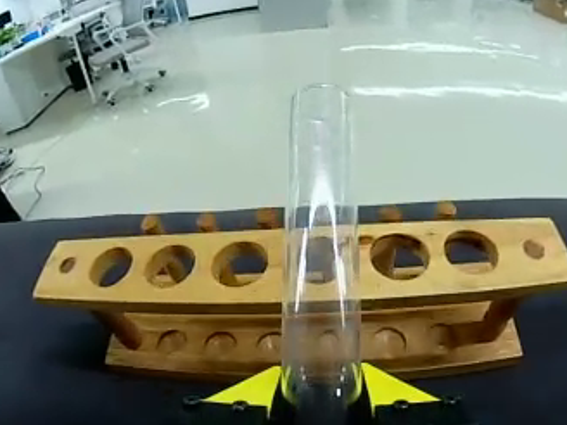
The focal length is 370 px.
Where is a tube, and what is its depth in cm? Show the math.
Position in the image: (322, 310)
Edges: (282, 371), (360, 371)
Apparent span = 360 - 282 = 78 px
Physical span: about 2.3 cm
Depth = focal length * physical span / apparent span = 370 * 2.3 / 78 = 10.9 cm
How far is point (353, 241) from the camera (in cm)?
11.5
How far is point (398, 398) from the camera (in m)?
0.094
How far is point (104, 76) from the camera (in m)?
2.611
